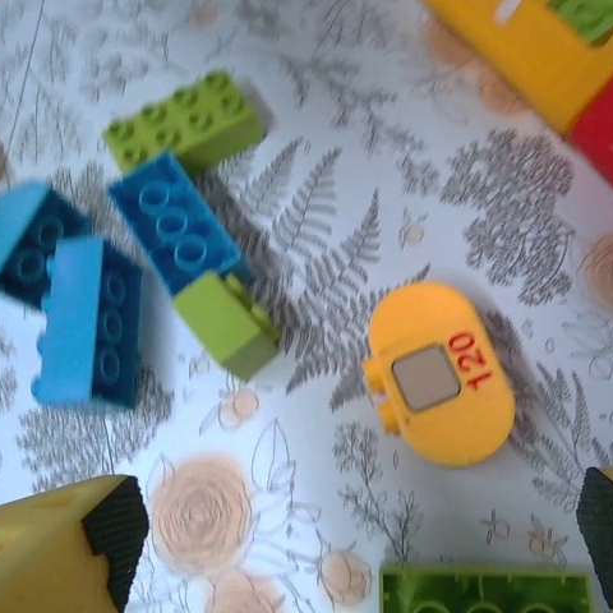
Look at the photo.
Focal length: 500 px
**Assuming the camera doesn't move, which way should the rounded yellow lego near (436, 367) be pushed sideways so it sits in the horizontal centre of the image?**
Left

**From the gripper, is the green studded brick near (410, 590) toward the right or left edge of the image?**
Right

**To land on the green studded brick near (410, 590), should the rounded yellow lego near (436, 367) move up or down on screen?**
Down

